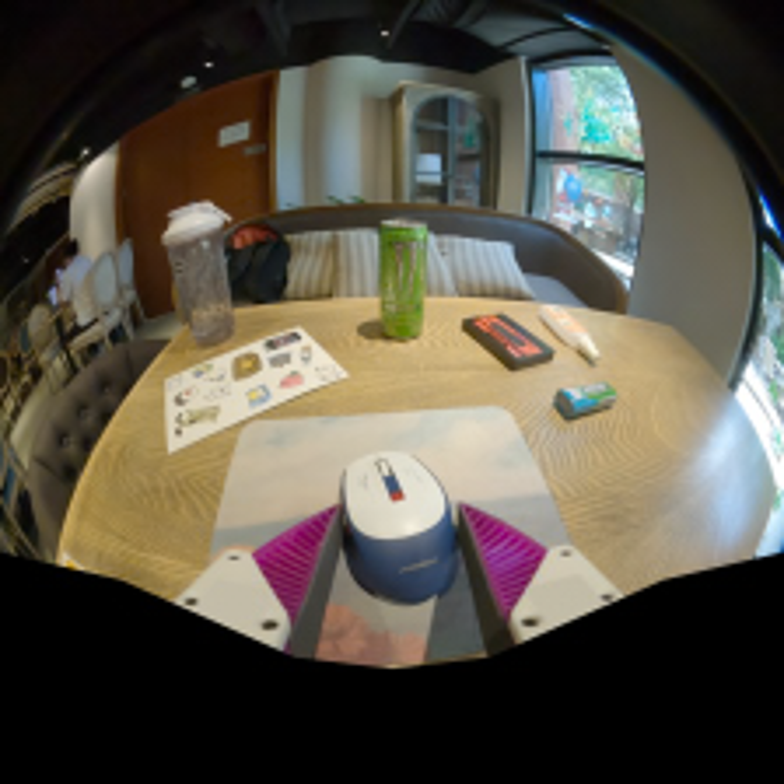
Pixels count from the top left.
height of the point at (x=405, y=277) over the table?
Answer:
approximately 9 centimeters
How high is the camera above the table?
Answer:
approximately 21 centimeters
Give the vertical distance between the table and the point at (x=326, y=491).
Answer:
approximately 0 centimeters
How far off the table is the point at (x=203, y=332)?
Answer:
approximately 3 centimeters
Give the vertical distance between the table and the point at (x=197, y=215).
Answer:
approximately 21 centimeters
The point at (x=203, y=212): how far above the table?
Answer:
approximately 21 centimeters
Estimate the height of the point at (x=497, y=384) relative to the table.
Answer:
approximately 0 centimeters
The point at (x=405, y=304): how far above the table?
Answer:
approximately 5 centimeters
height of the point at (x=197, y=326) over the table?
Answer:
approximately 4 centimeters
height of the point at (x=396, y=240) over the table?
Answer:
approximately 14 centimeters
